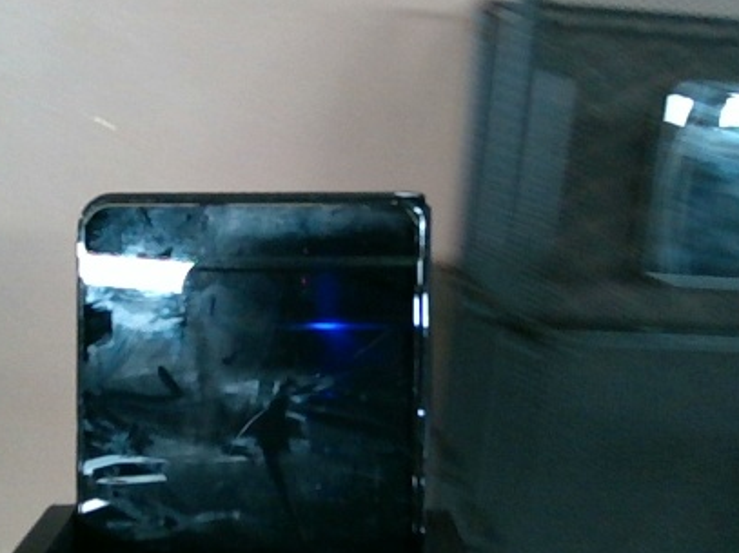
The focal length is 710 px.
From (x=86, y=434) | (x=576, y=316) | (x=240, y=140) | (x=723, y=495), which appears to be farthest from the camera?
(x=723, y=495)

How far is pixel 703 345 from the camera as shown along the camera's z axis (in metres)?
0.406

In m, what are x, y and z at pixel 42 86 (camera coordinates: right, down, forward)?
(-0.166, -0.097, 0.342)

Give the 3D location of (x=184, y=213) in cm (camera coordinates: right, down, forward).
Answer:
(-3.9, -1.3, 14.5)

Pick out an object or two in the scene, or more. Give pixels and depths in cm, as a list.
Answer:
- slim black phone [251,388]: 14.8 cm

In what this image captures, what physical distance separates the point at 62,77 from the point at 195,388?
262 mm

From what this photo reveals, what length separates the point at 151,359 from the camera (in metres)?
0.145

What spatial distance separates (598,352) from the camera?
1.310 ft

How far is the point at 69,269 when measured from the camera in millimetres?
358

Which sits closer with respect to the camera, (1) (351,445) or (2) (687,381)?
(1) (351,445)

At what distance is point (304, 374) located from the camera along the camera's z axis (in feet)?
0.486

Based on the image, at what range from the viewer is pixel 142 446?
0.146 meters

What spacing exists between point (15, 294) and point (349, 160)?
0.191m

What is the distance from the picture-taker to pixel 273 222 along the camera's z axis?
147mm

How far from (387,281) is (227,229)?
0.116 ft

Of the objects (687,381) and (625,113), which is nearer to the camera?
(625,113)

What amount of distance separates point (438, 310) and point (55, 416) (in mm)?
217

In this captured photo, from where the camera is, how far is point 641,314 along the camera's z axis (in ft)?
1.308
